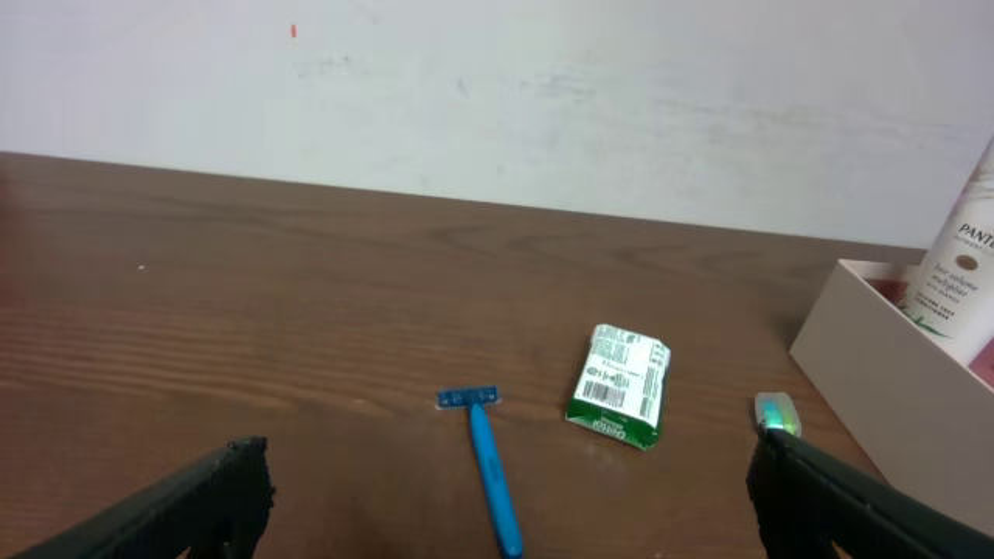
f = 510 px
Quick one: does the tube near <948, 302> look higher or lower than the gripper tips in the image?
higher
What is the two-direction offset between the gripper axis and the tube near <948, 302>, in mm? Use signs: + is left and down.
[-272, 73]
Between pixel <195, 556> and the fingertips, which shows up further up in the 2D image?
the fingertips
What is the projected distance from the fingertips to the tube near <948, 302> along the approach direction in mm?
197
